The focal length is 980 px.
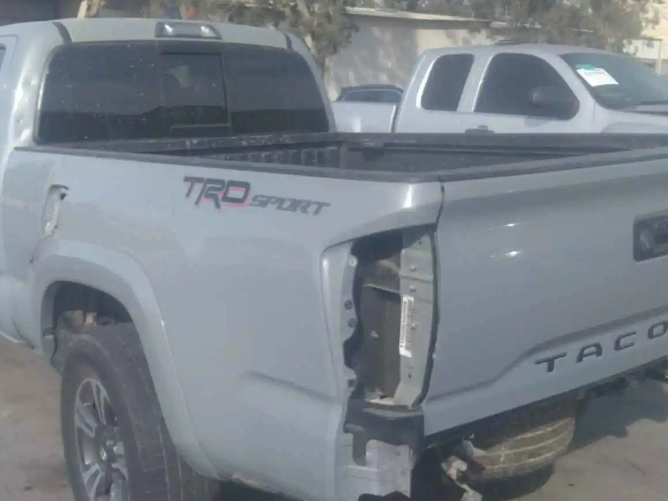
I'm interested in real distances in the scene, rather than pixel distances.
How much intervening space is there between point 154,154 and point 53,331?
3.31 ft

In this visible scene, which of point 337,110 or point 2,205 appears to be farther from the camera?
point 337,110

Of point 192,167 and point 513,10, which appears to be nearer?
point 192,167

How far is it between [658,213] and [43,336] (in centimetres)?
250

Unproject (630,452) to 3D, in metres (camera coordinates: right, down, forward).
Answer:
(1.46, 1.00, 4.88)

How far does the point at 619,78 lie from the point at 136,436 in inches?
261

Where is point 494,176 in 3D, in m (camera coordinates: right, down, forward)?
(0.44, -0.20, 2.74)

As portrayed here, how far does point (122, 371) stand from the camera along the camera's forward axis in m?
3.39

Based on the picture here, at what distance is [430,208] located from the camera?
253cm

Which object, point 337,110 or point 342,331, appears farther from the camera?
point 337,110

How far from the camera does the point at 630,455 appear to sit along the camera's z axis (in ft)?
15.9

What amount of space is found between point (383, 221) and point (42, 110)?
96.7 inches

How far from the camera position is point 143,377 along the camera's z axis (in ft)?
11.1

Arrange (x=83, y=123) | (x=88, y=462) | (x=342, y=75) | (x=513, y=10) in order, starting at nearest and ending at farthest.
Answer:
1. (x=88, y=462)
2. (x=83, y=123)
3. (x=342, y=75)
4. (x=513, y=10)

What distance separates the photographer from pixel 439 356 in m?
2.65

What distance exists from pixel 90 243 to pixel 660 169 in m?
1.98

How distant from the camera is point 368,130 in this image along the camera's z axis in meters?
10.5

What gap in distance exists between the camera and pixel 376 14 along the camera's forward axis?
93.1ft

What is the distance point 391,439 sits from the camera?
2.58 metres

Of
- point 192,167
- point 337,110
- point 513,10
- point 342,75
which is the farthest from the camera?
point 513,10

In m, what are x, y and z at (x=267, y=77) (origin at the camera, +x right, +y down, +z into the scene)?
(-0.36, -0.91, 5.26)

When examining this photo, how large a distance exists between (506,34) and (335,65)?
7198 mm

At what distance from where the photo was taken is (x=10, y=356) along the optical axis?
649 cm
